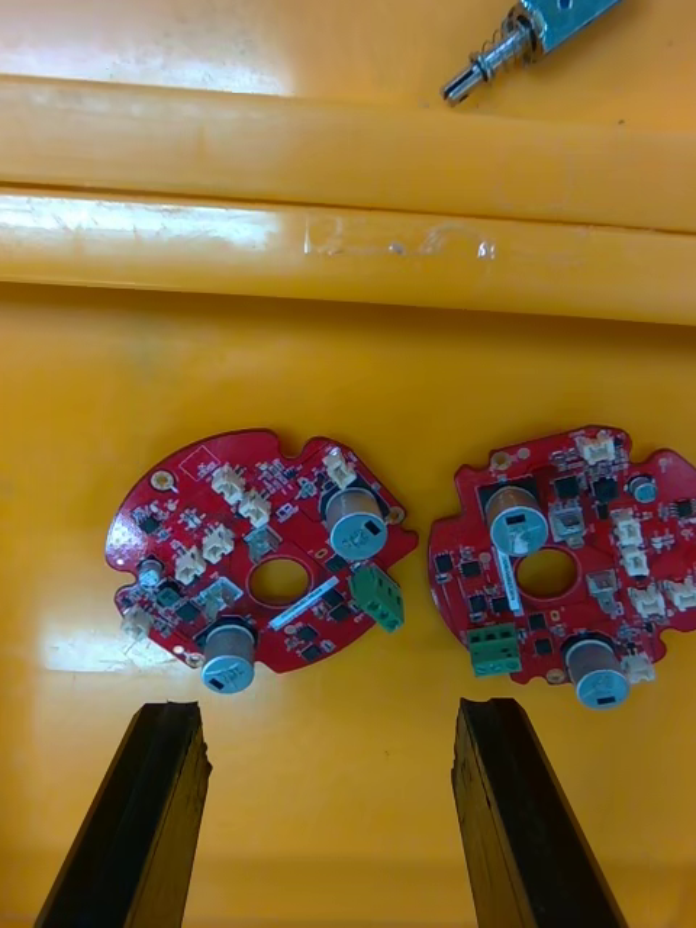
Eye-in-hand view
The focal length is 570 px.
Would it be wrong to call the circuit board at (195, 540) the smaller one compared with the white connector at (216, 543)?
Answer: yes
Suppose the circuit board at (195, 540) and the white connector traded containers that were each made to measure. Which would end up not fitting, the white connector or the circuit board at (195, 540)?
Answer: the circuit board
In which direction, left or right, would the white connector travel across the frame if it were taken away from the middle?
Answer: left
Measuring x from the photo's centre, increasing to the left, is the circuit board at (195, 540)'s horizontal error negative or positive?
Answer: positive
